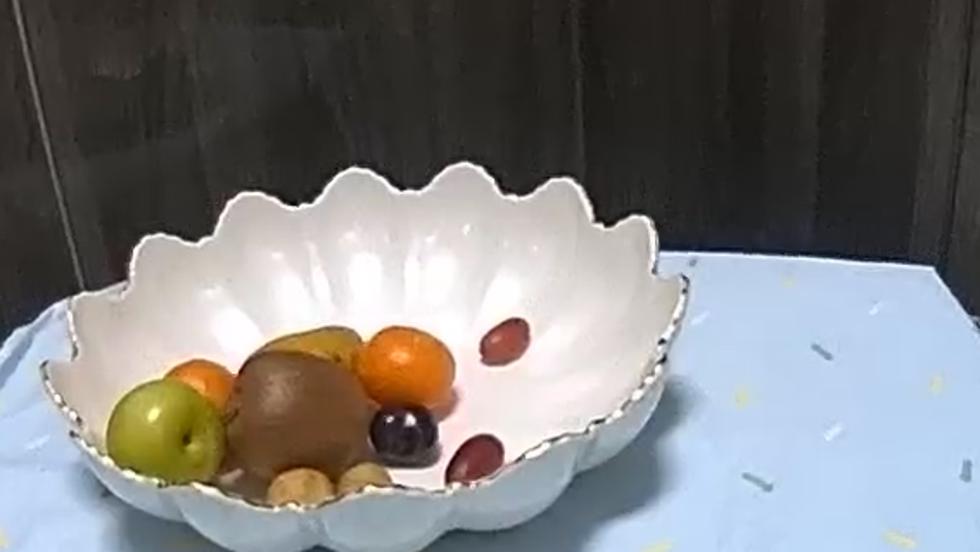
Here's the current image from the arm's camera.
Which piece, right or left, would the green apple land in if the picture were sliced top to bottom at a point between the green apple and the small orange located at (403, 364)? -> left
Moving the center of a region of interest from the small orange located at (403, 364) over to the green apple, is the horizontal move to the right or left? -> left
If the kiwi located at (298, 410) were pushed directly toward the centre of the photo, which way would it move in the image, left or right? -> right
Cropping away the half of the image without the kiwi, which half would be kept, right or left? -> left
